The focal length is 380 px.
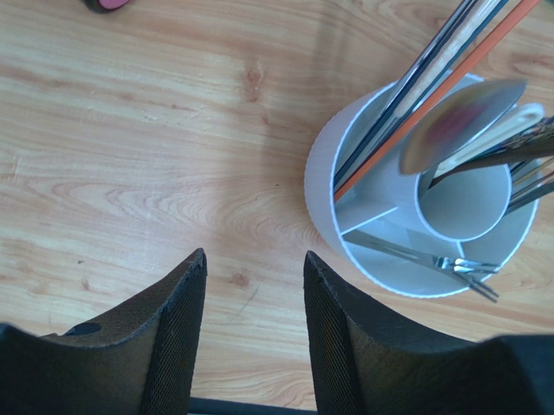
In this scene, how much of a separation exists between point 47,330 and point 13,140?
0.162 meters

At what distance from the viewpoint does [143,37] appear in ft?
0.973

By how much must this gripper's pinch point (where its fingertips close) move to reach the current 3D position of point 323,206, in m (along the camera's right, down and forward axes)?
(0.039, -0.021, 0.101)

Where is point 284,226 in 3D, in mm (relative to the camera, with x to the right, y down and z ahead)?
(6, 17, 335)

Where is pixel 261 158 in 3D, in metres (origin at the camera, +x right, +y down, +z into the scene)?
(-0.014, -0.043, 0.324)

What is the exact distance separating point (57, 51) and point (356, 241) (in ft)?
0.917

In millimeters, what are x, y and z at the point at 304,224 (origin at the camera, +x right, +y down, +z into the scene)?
(25, 15, 338)

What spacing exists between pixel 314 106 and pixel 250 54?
70mm

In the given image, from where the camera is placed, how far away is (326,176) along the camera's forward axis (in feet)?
0.783

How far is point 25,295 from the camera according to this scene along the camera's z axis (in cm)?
30.2

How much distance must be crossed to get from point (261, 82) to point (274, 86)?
1.2 centimetres

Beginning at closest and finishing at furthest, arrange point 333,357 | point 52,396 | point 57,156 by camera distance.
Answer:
point 52,396
point 333,357
point 57,156

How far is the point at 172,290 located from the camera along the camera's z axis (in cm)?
9.7

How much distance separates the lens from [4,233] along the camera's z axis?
0.294m

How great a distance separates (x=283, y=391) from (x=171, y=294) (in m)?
0.301

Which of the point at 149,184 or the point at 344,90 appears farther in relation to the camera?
the point at 344,90

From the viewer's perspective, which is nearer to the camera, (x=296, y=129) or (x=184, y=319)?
(x=184, y=319)

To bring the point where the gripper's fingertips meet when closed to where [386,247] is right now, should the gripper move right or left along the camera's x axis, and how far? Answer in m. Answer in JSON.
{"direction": "right", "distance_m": 0.092}

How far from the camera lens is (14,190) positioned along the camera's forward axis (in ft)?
0.958

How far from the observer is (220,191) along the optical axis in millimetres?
321

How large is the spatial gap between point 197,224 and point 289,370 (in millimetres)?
163

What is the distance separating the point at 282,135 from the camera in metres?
0.325

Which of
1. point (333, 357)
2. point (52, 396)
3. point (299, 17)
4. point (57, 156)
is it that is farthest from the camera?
point (299, 17)

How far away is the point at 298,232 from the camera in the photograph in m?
0.338

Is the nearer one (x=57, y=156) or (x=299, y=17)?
(x=57, y=156)

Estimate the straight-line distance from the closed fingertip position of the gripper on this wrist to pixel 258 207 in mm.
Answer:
181

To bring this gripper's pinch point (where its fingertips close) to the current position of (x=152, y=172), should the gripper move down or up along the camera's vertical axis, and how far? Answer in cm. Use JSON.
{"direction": "up", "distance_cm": 5.0}
